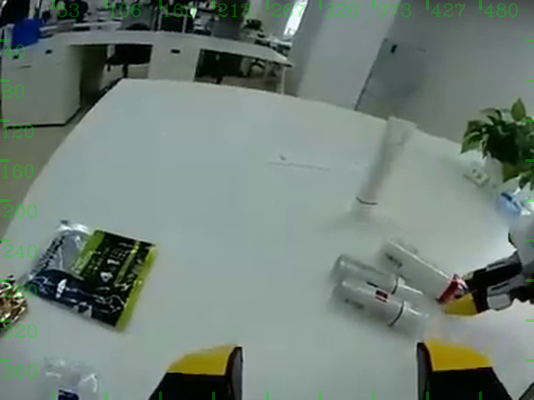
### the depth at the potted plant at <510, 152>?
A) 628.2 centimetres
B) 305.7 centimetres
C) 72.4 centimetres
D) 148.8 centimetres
C

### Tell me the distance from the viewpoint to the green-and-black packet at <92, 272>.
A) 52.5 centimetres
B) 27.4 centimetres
B

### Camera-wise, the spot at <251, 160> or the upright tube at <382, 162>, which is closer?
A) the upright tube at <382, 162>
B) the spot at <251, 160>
A

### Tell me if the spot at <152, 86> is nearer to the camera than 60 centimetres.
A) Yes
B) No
B

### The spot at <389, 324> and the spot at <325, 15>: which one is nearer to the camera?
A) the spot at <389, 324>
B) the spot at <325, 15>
A

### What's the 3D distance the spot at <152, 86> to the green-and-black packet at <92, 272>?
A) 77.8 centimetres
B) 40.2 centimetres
A

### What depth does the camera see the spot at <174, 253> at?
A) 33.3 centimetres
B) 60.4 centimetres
A

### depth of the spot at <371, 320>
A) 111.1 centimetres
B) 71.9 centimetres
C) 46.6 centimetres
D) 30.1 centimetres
D

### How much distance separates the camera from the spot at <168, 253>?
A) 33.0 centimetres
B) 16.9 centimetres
A

